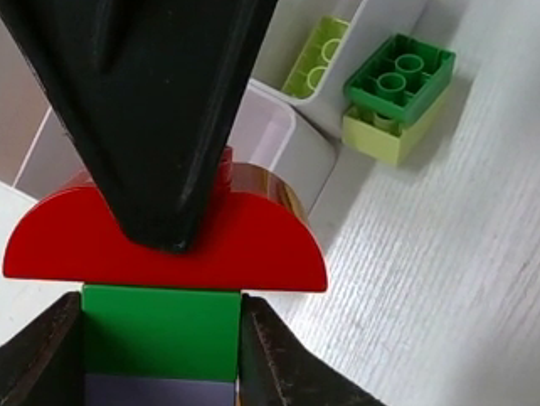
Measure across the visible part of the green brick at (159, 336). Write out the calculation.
Physical size ≈ 1.9 cm
Edge pixels: (157, 376), (162, 288)
Size in pixels = sqrt((162 - 157)^2 + (376 - 288)^2) = 88 px
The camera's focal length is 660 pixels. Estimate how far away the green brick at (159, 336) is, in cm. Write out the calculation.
Depth = focal length * physical size / size in pixels = 660 * 1.9 / 88 = 14.2 cm
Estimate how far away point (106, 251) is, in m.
0.129
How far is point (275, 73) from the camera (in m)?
0.347
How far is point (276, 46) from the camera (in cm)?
33.6
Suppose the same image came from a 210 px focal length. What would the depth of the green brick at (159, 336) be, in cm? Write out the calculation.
Depth = focal length * physical size / size in pixels = 210 * 1.9 / 88 = 4.5 cm
